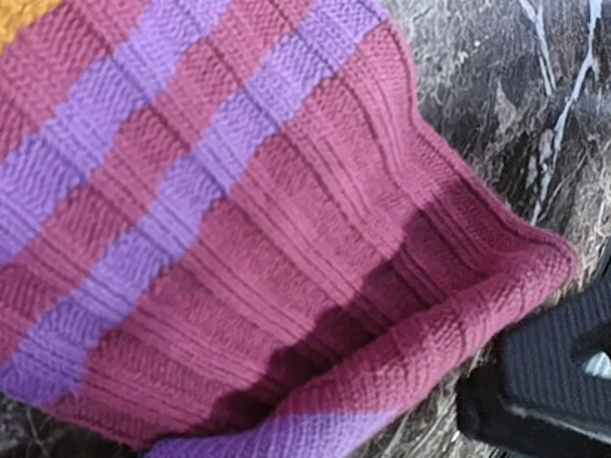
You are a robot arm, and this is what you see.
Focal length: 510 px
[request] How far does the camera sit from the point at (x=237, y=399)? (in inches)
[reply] 3
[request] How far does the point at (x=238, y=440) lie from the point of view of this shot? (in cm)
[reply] 8
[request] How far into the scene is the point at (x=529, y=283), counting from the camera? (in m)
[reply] 0.10
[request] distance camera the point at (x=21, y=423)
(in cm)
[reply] 7
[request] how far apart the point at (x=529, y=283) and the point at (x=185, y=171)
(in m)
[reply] 0.08
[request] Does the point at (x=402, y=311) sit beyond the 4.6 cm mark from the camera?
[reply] Yes.
